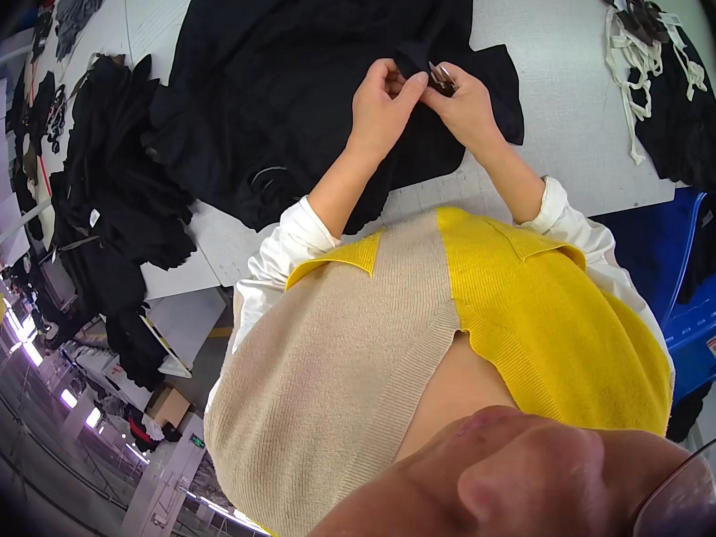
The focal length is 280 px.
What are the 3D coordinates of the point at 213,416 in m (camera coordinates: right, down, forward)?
(-0.113, 0.114, 0.173)

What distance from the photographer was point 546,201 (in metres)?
0.260

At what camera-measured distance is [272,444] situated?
6.22 inches

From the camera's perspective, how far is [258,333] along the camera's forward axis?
0.689ft

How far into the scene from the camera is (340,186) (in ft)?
0.927

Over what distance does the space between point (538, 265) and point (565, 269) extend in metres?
0.027

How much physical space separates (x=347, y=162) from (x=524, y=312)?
0.219m

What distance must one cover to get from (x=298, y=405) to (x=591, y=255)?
349 millimetres

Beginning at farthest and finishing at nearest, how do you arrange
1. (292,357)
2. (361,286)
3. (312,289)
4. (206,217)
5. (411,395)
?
(206,217), (312,289), (361,286), (292,357), (411,395)

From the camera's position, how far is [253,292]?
29.6 cm

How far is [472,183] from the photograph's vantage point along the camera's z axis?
0.443 metres

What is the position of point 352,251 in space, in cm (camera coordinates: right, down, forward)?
(-0.6, -1.6, 26.8)

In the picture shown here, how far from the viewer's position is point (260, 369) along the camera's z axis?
19.9cm

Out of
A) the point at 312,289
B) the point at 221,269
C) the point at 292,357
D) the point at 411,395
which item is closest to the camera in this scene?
the point at 411,395

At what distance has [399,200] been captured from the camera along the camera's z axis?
0.486 m

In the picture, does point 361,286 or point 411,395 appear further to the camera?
point 361,286

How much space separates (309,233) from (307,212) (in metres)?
0.025

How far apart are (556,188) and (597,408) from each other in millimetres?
255

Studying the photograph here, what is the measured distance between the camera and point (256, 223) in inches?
17.97

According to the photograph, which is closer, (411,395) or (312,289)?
(411,395)

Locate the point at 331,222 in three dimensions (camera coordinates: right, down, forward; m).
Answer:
(-0.029, -0.052, 0.310)

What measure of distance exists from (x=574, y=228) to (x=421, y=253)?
19.9 cm
